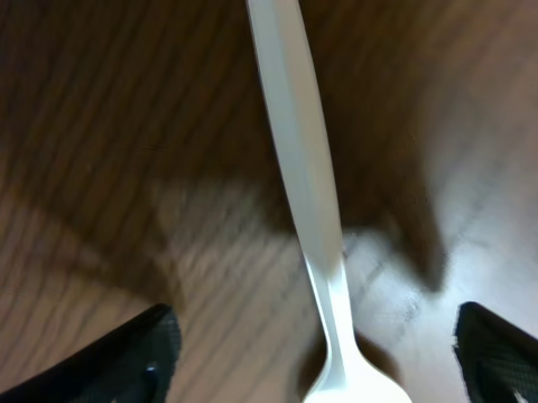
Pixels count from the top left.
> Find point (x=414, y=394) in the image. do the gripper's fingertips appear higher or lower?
higher
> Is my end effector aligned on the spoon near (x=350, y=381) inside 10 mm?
no
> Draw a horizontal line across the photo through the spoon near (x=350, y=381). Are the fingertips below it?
no
